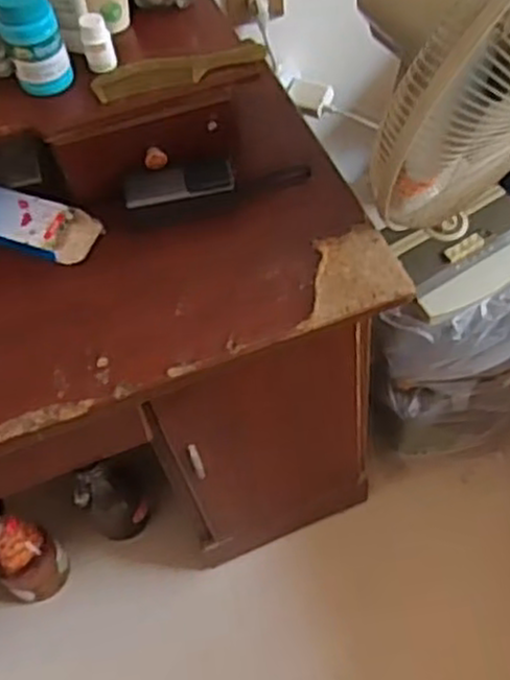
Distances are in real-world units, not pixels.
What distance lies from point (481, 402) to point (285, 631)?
1.779 feet

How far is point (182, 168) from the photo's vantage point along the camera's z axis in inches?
36.95

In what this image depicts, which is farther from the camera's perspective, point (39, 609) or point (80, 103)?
point (39, 609)

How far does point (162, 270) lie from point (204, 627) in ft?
2.692

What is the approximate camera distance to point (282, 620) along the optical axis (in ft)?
4.678

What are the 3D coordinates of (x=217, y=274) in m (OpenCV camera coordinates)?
(-0.041, -0.076, 0.906)

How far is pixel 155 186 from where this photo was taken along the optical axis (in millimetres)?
935

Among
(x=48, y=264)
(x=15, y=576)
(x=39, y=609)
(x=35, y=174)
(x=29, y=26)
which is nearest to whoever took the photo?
(x=29, y=26)

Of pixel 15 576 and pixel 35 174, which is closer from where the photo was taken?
pixel 35 174

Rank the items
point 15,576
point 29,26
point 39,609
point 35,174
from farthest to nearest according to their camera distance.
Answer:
point 39,609, point 15,576, point 35,174, point 29,26

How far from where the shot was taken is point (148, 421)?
3.232 feet

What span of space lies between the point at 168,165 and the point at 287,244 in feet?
0.556

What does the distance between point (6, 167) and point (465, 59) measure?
1.988ft

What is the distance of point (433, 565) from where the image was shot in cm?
156.7

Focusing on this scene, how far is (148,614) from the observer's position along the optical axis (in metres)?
1.487

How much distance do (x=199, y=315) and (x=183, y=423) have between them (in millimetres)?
234

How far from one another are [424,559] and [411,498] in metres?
0.129

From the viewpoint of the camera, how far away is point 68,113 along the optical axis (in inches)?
35.63

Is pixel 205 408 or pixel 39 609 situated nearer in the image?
pixel 205 408

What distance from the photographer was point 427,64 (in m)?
0.755

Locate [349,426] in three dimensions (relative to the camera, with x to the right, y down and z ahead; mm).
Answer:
(146, 132, 1197)

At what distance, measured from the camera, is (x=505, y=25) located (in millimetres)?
927

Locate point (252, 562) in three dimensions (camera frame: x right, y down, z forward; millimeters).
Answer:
(-2, 407, 1458)
